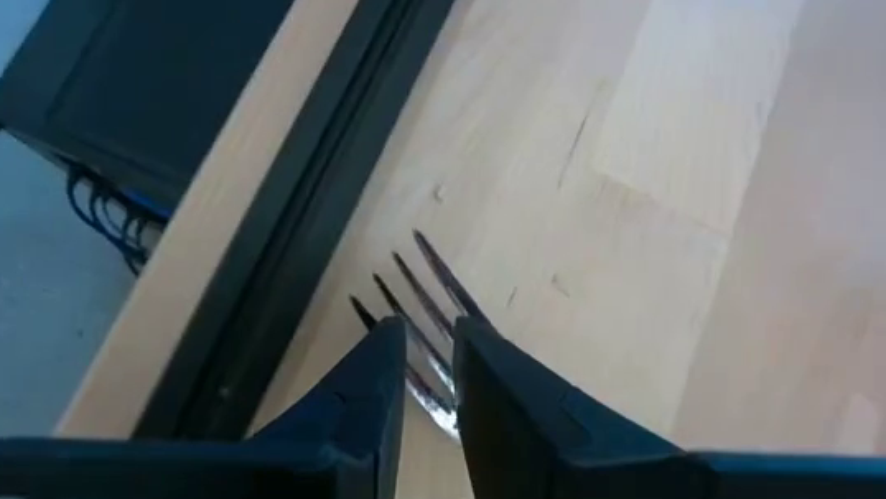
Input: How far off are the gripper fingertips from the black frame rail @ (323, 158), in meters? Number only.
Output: 0.044
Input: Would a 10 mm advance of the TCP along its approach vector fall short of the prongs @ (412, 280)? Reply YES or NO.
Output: YES
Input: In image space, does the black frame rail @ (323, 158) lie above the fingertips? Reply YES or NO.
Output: YES
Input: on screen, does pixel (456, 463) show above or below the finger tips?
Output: below
